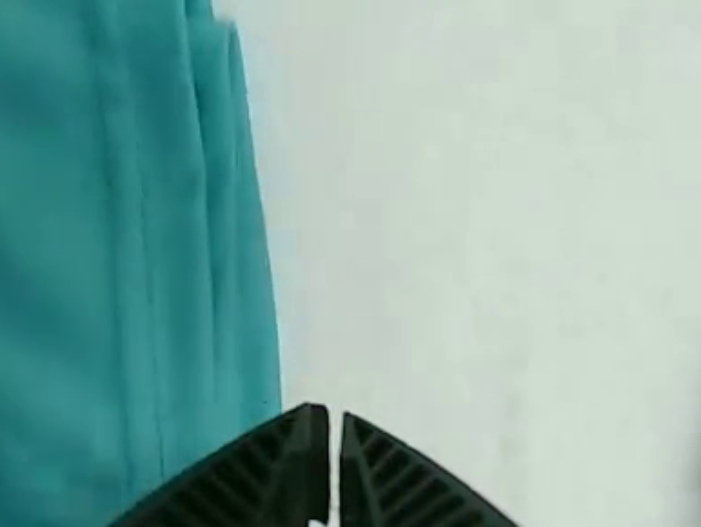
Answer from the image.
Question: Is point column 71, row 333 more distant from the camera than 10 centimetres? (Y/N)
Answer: Y

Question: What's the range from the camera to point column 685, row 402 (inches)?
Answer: about 7.1 inches

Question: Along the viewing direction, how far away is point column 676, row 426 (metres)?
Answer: about 0.180 metres

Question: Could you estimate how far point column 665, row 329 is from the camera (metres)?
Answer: about 0.180 metres

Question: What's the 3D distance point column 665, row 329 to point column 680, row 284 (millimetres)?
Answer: about 10 millimetres

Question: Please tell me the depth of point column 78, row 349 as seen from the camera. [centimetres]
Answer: about 17.4 centimetres

